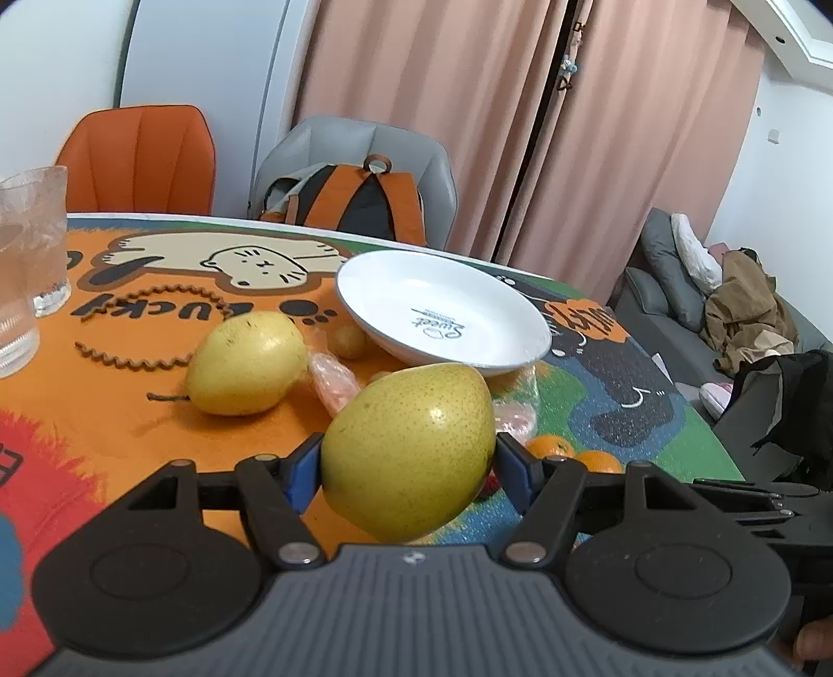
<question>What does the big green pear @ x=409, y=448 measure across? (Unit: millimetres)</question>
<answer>61 mm or so.</answer>
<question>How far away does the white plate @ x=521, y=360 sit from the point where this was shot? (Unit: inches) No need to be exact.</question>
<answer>Close to 12 in.</answer>
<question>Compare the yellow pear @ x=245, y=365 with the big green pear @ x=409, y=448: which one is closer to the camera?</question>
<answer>Going with the big green pear.</answer>
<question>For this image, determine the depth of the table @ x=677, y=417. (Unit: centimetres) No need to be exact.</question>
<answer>Its depth is about 36 cm.</answer>
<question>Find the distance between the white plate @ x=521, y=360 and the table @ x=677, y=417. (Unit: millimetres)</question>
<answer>I get 234 mm.</answer>
